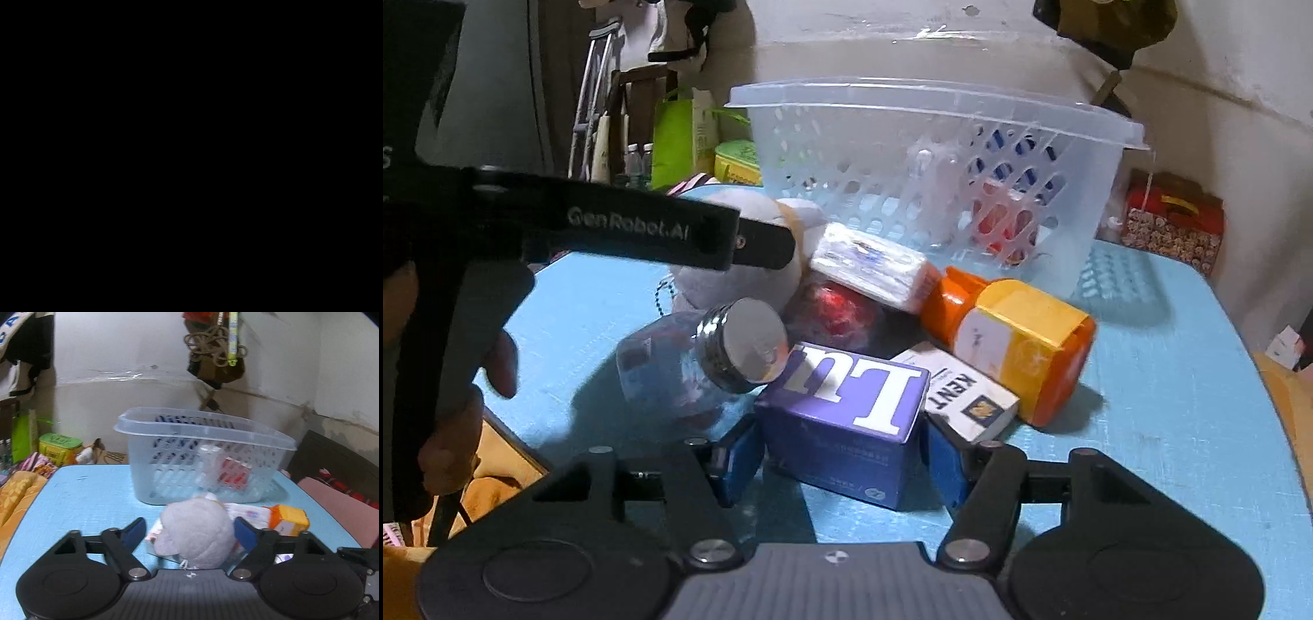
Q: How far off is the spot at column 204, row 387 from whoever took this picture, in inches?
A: 35.1
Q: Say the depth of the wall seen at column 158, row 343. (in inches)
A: 28.6
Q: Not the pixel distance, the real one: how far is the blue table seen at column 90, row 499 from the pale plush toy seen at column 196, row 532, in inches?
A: 8.0
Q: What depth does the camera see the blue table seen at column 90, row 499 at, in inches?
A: 9.7
